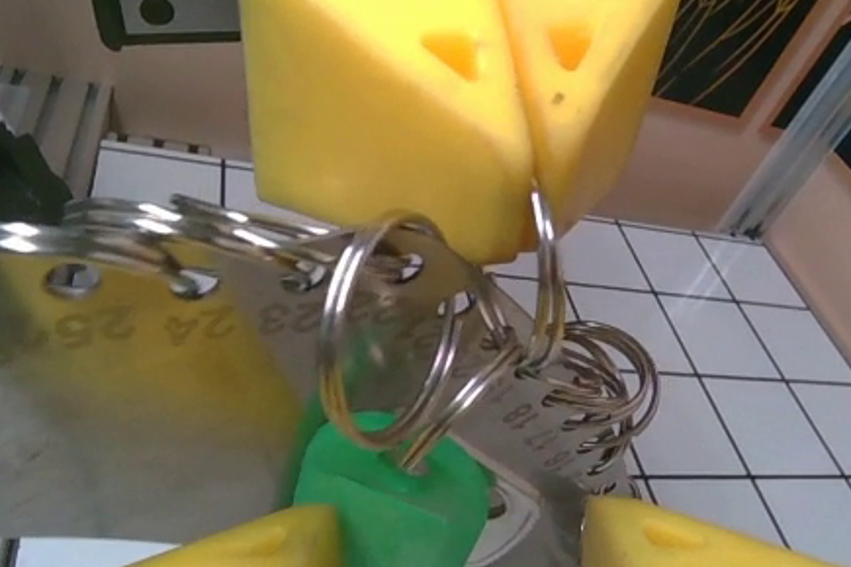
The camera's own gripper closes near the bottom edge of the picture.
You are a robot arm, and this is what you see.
How far is the keys at <394, 538> from me, looking through this camera (centimetres)? Just the number. 8.9
Which way and how far, horizontally and vertically, to line the fingers up with the keys at <394, 538> (centimetres)? Just the number. Positive means left and up. 0.8, 0.3
